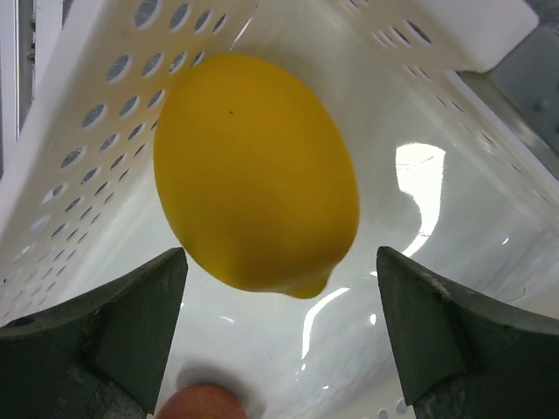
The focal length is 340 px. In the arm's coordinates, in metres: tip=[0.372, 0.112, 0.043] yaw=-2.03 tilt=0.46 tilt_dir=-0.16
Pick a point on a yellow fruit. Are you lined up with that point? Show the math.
Yellow fruit: at (255, 176)
Where the gripper would land: (286, 226)
Offset right in the picture: about -0.004 m
Offset up in the picture: about 0.043 m
Picture right, in the arm's axes = (cos(yaw), sin(yaw)) = (cos(-2.03), sin(-2.03)) = (-0.443, -0.896)
Picture up, in the arm's axes = (-sin(yaw), cos(yaw)) = (0.896, -0.443)
Move = offset right * picture right + offset up * picture up = -0.004 * (-0.443, -0.896) + 0.043 * (0.896, -0.443) = (0.040, -0.015) m
Goal = tip + move = (0.372, 0.112) + (0.040, -0.015) = (0.412, 0.097) m
Distance to move = sqrt(0.040^2 + (-0.015)^2) = 0.043 m
Lined up (within 0.02 m)? 0.043 >= 0.02, so no
